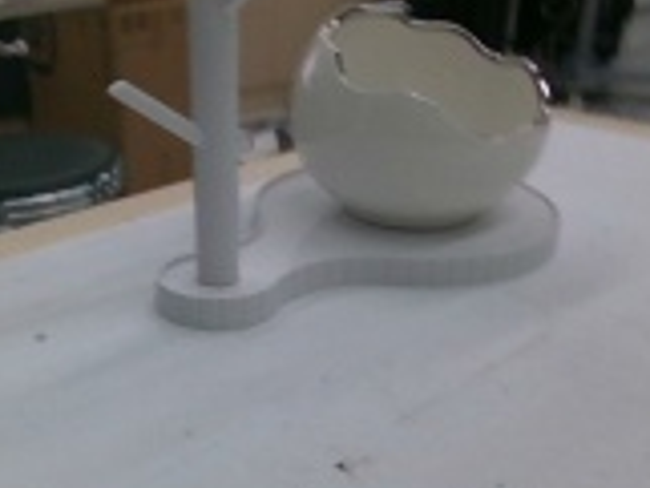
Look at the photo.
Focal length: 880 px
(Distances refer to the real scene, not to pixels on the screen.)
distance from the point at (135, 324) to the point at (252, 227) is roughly 0.110 m
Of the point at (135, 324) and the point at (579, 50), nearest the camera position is the point at (135, 324).
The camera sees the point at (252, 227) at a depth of 0.481 m.
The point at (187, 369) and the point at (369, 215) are 0.153 m apart.
